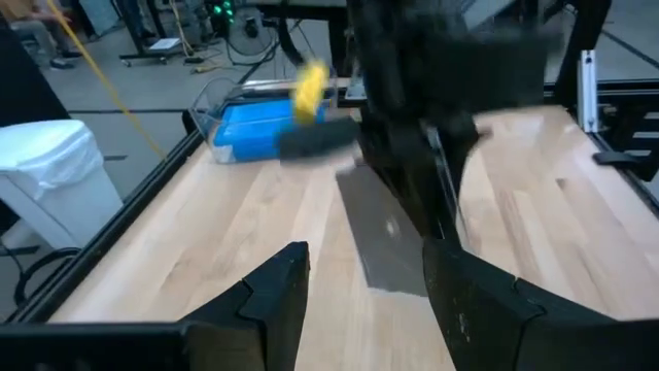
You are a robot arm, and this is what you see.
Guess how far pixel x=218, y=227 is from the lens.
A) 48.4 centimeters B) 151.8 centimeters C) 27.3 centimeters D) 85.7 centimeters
A
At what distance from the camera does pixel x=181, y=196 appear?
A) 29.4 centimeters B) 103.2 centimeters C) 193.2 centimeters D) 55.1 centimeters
D
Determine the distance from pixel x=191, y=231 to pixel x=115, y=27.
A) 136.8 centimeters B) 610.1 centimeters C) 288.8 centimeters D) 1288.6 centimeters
B
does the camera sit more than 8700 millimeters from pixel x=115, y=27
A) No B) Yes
A
